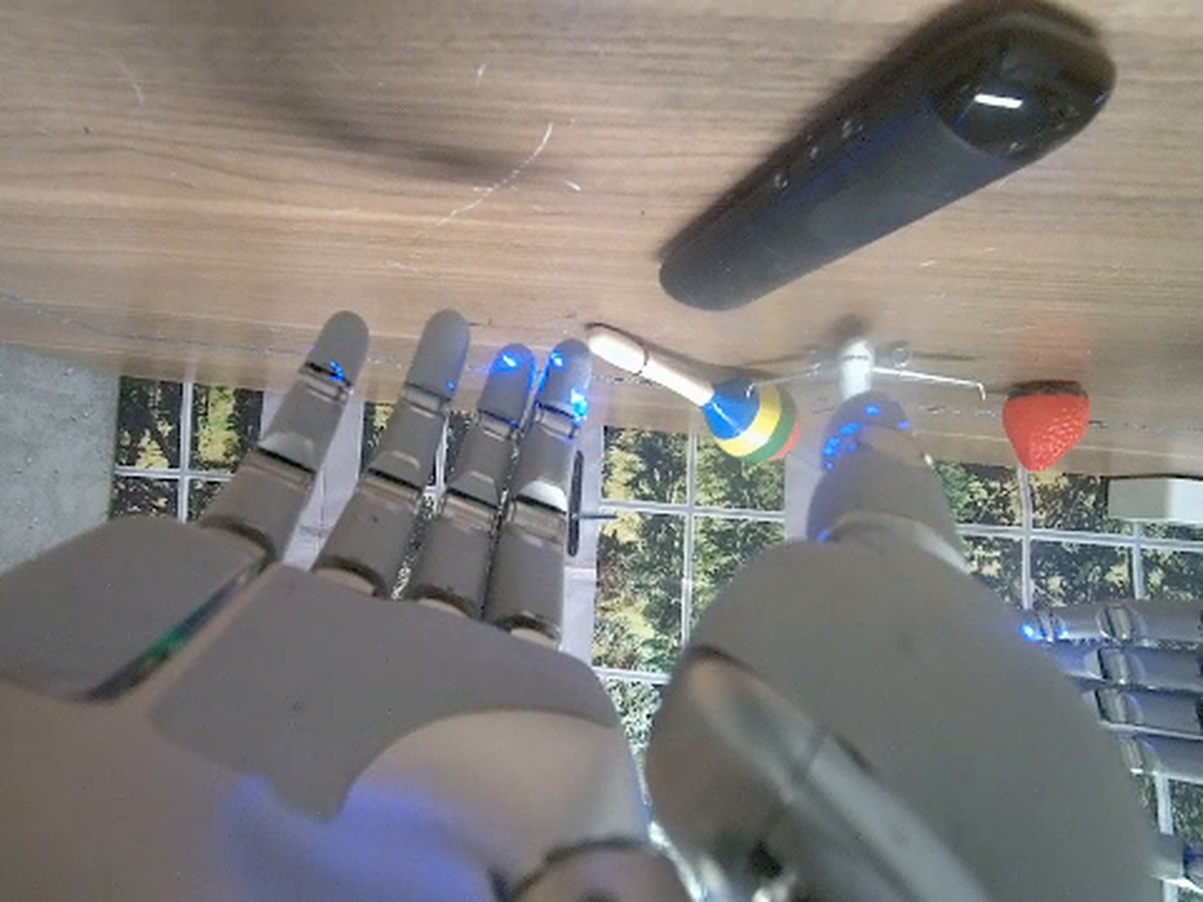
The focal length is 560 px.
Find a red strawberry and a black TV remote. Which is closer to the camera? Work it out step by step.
Red strawberry: at (1046, 409), depth ≈ 33.5 cm
Black TV remote: at (1001, 91), depth ≈ 11.5 cm
Depths: 11.5 < 33.5
Closer: black TV remote
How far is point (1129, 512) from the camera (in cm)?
63.8
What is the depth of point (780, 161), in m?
0.169
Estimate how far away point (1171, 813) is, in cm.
61.6
